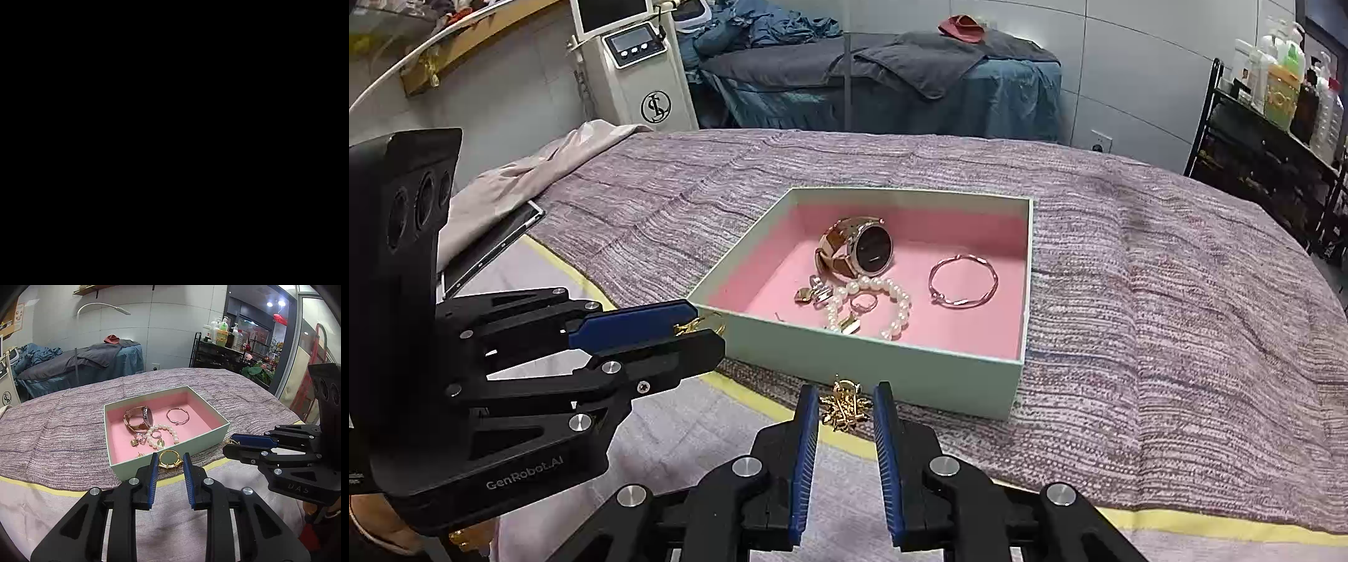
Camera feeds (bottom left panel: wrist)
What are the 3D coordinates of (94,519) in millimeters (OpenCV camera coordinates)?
(-38, 49, 45)

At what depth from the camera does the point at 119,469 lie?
0.16 m

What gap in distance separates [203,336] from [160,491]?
3.403ft

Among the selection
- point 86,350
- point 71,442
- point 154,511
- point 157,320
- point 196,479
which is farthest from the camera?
point 157,320

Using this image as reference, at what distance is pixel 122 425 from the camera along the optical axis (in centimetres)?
26.9

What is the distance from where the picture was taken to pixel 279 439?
4.51 inches

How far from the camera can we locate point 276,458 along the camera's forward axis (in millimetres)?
83

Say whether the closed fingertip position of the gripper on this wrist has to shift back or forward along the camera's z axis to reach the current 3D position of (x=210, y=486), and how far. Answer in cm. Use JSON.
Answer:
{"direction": "back", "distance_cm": 5.7}

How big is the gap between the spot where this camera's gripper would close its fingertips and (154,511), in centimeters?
9.0

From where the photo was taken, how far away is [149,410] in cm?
26.1

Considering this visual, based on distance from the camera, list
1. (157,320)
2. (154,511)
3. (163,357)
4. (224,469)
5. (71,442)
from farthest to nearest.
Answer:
(163,357)
(157,320)
(71,442)
(224,469)
(154,511)

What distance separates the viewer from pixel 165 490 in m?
0.17

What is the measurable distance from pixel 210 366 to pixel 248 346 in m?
4.16

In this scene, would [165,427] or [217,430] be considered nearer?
[217,430]

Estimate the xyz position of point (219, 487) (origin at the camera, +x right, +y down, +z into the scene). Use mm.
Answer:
(32, 41, 72)

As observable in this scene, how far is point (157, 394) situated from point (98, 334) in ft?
4.99

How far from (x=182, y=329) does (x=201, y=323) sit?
0.21m

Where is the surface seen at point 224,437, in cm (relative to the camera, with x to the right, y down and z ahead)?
(11.3, 2.9, 25.1)

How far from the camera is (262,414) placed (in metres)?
0.33

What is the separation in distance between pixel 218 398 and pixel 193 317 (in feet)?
3.84

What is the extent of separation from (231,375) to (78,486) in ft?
2.06

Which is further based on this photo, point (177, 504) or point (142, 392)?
point (142, 392)

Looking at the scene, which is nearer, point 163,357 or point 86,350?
point 86,350

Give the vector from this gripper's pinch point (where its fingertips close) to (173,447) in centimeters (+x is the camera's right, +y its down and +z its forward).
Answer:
(0.5, -0.1, 4.6)

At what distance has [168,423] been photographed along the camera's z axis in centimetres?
28.1

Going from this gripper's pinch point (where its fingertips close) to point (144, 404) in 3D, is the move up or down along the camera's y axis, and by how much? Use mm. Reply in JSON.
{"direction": "up", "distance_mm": 76}

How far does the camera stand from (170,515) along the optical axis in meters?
0.14
